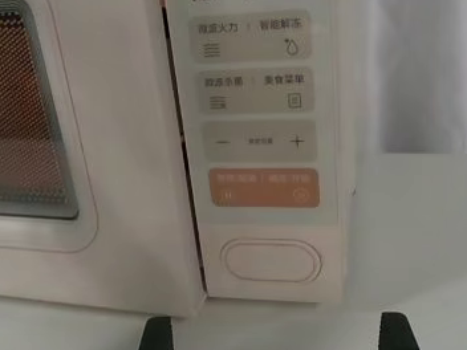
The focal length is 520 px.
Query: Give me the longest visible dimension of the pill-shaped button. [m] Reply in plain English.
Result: Taking its longest dimension, the pill-shaped button measures about 0.056 m.
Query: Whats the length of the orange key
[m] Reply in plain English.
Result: At full length, the orange key measures close to 0.058 m.
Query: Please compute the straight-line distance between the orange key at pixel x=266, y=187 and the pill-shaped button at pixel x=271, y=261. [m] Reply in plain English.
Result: The estimated distance from the pill-shaped button to the orange key is 0.047 m.
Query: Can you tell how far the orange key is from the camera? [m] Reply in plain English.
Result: From where the picture was taken, the orange key is about 0.276 m away.
